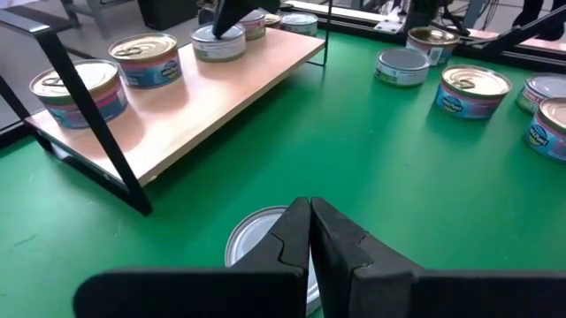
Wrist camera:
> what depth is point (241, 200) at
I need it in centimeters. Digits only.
29.3
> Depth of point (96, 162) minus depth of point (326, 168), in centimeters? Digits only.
-5.5
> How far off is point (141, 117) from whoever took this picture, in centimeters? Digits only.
32.8
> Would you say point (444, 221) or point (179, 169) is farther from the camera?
point (179, 169)
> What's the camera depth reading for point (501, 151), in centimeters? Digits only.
34.1
